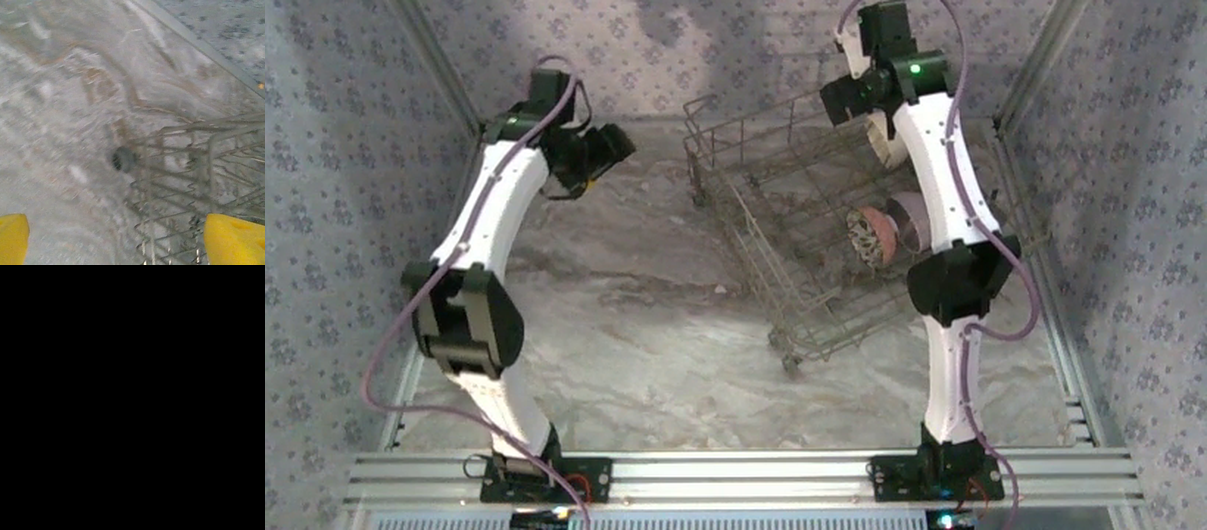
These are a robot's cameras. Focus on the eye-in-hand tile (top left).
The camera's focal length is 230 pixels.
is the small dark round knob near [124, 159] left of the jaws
No
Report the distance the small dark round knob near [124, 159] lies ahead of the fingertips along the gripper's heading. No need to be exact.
I'd say 18cm.
